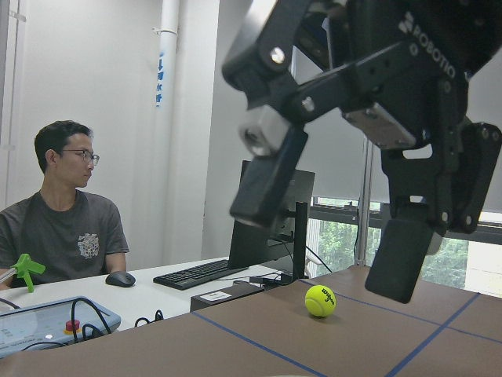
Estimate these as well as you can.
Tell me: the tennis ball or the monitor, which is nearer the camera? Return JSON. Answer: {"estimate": "tennis ball"}
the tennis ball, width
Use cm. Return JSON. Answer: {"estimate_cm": 6.8}
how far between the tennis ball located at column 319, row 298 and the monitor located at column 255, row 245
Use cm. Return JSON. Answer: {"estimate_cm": 36.1}
